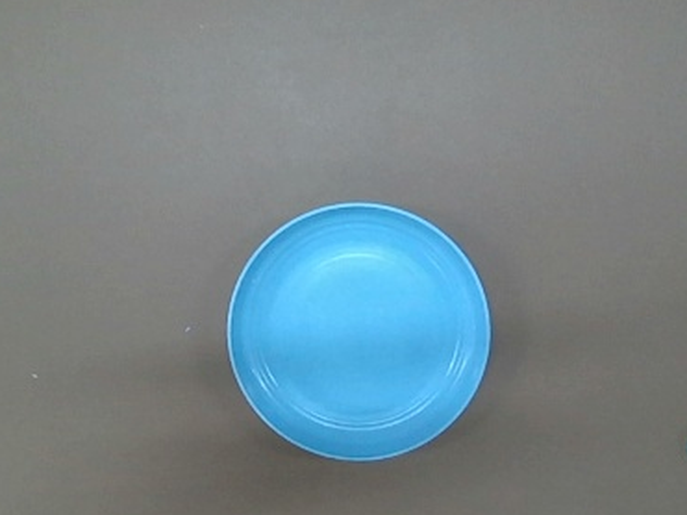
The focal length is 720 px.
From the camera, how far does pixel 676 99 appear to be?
549mm

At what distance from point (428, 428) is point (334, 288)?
130 mm

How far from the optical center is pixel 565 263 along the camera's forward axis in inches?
22.01

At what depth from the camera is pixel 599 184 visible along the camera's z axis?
554 mm

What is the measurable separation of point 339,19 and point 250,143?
113 mm

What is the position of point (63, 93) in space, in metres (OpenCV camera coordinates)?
(-0.212, -0.124, 0.545)

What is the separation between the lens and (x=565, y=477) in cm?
57.3

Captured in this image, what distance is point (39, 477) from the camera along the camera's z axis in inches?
22.44

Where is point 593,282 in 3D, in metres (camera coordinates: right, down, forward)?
(0.194, 0.020, 0.560)

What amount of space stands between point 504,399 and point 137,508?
0.31 m

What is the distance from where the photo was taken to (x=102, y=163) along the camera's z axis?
1.803ft

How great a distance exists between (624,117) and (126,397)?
44.2 cm

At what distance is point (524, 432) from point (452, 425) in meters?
0.06

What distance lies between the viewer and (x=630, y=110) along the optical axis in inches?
21.63

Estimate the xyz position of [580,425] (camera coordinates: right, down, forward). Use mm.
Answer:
(189, 134, 570)

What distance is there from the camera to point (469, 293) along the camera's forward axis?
1.778ft

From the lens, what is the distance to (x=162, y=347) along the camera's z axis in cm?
56.2

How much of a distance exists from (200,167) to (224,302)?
10.6 cm
